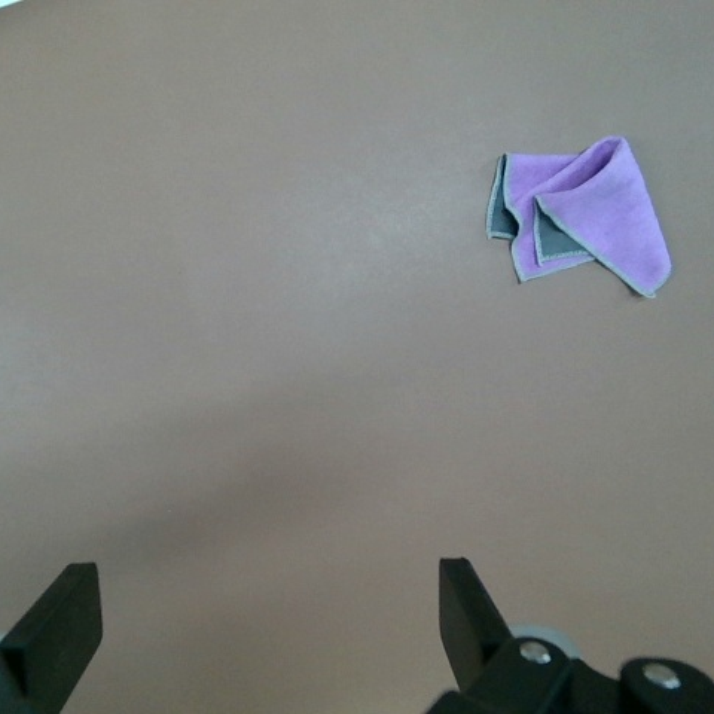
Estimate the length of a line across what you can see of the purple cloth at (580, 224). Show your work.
Real span ≈ 15.0 cm
Edges: (503, 237), (653, 213)
Apparent span = sqrt((653 - 503)^2 + (237 - 213)^2) = 152 px
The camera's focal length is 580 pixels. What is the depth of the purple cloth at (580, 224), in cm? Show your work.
Depth = focal length * real span / apparent span = 580 * 15.0 / 152 = 57.2 cm
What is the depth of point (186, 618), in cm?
64.2
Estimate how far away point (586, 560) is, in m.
0.62
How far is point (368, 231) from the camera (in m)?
0.59
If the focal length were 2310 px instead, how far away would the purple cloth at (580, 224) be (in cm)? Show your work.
Depth = focal length * real span / apparent span = 2310 * 15.0 / 152 = 228.0 cm
